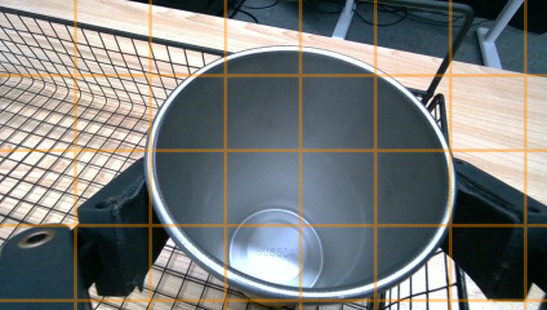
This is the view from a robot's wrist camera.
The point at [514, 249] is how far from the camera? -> ~0.061 m
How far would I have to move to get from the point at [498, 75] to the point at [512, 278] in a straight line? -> ~0.299 m
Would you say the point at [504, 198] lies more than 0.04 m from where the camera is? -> yes
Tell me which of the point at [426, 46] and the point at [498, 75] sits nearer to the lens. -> the point at [498, 75]
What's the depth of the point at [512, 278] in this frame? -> ~0.063 m
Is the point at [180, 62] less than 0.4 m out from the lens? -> yes
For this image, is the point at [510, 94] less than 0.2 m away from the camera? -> no
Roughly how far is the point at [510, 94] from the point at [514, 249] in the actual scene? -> ~0.279 m
